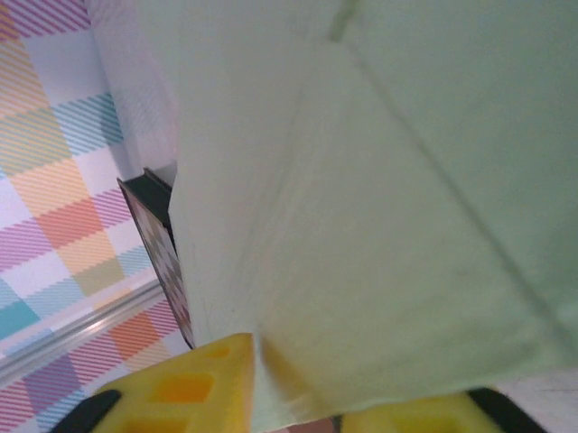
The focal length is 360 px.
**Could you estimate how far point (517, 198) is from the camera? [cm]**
10.8

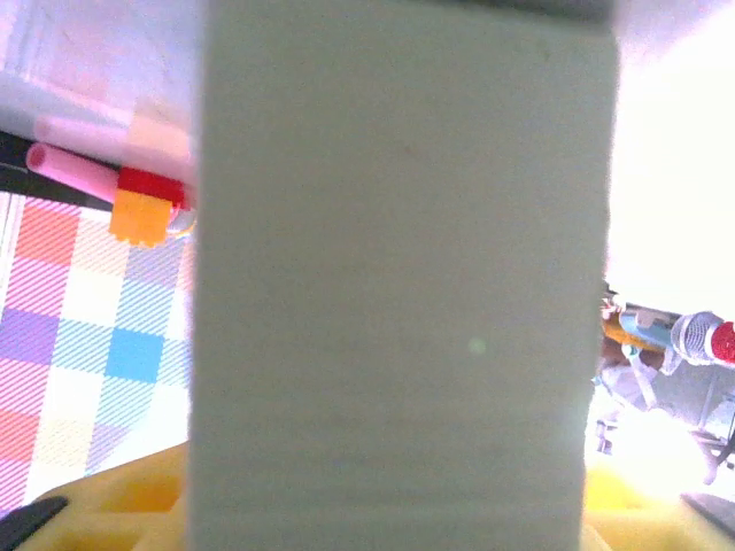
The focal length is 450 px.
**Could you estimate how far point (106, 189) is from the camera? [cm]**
37.3

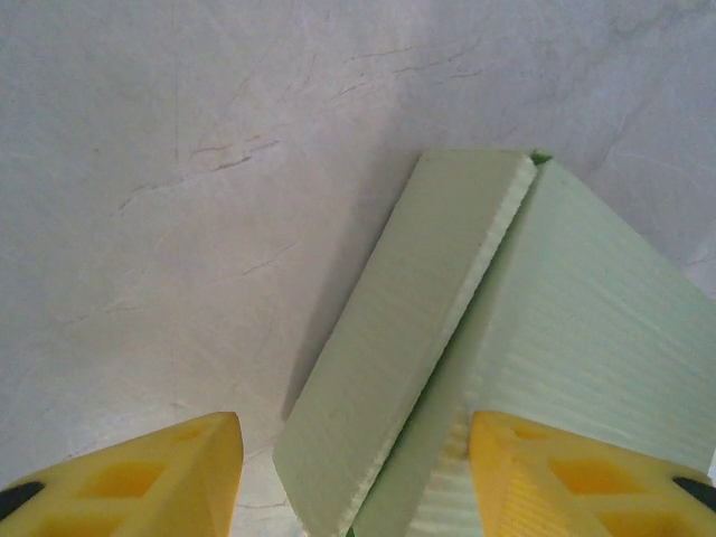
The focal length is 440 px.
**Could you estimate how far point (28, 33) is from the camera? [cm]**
8.4

